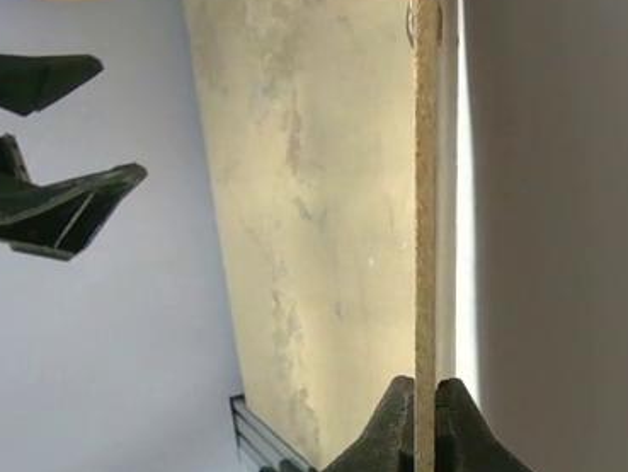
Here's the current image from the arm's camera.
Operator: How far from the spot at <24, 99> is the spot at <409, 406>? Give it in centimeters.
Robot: 51.5 centimeters
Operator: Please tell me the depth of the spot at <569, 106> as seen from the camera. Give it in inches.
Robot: 12.3 inches
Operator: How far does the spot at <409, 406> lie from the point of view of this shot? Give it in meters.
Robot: 0.119 meters
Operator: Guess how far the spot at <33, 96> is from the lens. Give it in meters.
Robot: 0.571 meters
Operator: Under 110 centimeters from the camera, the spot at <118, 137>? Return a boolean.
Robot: true
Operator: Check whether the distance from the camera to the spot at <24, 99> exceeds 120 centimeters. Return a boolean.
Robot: false
